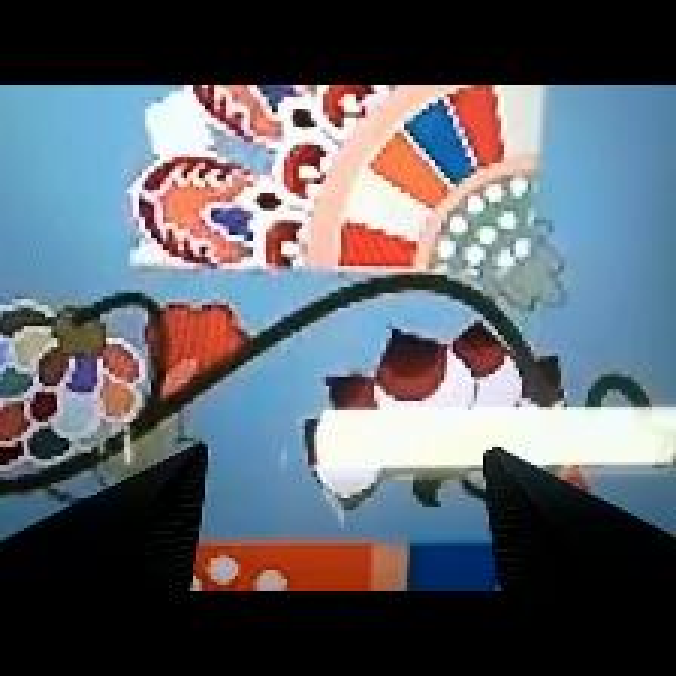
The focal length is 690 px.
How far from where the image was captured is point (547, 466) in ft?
1.04

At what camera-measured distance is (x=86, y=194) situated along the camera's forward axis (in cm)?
26.7

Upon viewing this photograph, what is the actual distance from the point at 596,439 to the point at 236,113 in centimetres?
21.1

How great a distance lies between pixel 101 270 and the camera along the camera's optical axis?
27.6cm

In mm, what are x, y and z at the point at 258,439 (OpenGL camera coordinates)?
(-16, -28, -300)

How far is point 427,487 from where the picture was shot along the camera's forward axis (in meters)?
0.31

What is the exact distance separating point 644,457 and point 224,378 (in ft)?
0.64

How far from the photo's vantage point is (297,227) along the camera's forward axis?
278mm

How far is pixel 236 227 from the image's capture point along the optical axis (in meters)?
0.28

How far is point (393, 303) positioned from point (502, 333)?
50 mm

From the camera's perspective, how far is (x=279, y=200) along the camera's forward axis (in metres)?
0.28

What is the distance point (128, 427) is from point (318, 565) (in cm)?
10.8

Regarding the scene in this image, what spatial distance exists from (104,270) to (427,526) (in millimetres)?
182

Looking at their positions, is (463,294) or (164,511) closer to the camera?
(164,511)

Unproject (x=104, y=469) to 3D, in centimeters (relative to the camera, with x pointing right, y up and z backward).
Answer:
(-8.2, -4.1, -29.8)

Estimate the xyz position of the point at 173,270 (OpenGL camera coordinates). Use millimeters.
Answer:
(-49, 42, -278)

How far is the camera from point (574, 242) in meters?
0.29

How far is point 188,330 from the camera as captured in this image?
28.5cm

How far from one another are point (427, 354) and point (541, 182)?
8.4 cm

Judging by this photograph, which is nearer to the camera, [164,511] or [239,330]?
[164,511]
